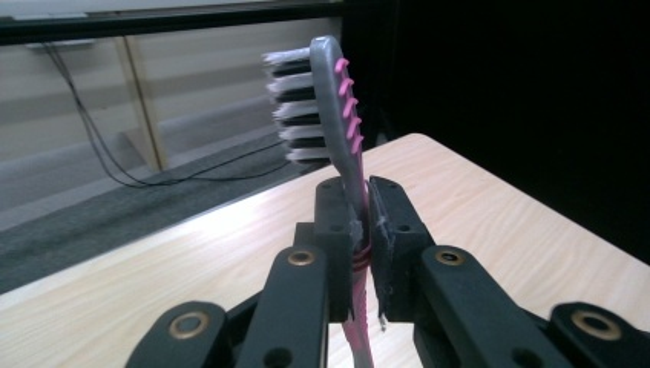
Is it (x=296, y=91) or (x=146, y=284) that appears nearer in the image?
(x=296, y=91)

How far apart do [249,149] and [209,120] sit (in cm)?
23.9

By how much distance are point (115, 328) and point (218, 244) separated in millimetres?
133

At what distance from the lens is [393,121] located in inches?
62.71

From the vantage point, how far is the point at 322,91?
0.076 metres

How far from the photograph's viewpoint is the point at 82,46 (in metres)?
1.074

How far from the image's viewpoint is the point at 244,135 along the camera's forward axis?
1.818m

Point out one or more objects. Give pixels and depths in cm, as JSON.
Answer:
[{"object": "pink toothbrush", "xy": [347, 154], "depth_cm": 8.3}]

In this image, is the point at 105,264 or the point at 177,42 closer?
the point at 105,264

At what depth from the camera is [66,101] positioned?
1.127 m

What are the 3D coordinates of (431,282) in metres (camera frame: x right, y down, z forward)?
(0.021, 0.020, 0.067)

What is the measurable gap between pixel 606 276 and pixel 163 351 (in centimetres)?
55.4

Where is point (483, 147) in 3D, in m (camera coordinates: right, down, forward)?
(0.568, -0.131, 1.191)

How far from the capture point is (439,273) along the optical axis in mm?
67

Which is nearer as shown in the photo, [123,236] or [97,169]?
[123,236]

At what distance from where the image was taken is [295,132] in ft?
0.286

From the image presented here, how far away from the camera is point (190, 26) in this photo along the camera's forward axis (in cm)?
109.7

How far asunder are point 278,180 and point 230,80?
19.73 inches
